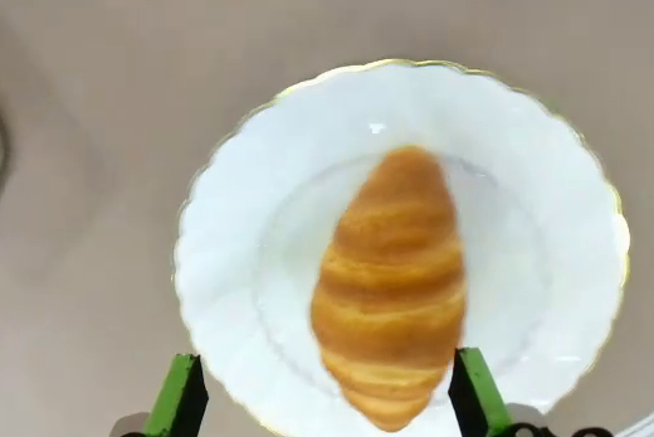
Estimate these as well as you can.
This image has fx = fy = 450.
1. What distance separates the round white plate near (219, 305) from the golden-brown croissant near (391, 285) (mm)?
Approximately 96mm.
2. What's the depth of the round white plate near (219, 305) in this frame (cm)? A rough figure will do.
About 23cm from the camera.
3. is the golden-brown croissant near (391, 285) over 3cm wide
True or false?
true
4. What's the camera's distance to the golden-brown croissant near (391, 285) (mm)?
About 170mm from the camera.
